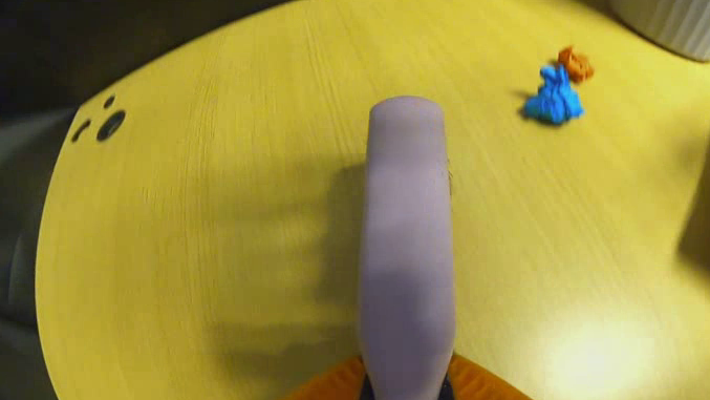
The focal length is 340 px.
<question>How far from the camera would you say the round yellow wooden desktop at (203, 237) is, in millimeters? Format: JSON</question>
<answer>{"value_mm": 235}</answer>
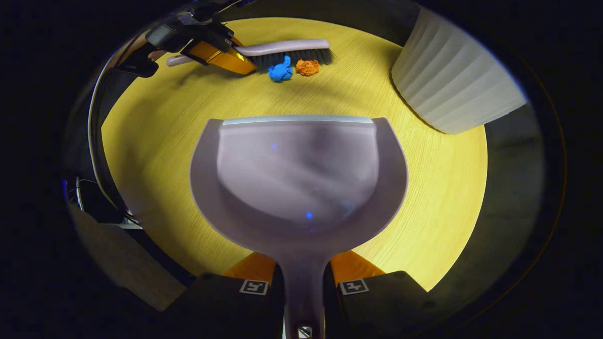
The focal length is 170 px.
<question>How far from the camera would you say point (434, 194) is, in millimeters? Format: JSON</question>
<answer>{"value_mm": 170}</answer>
